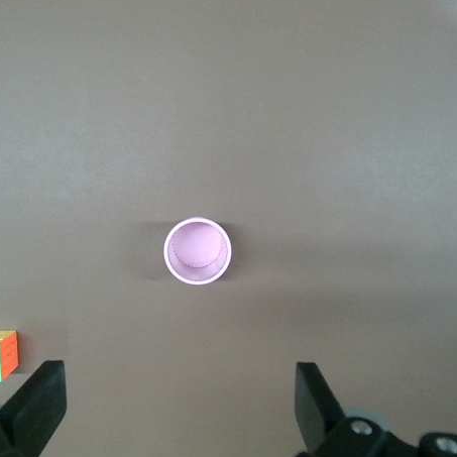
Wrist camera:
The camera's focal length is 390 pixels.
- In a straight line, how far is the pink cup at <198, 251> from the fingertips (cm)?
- 44.8 cm
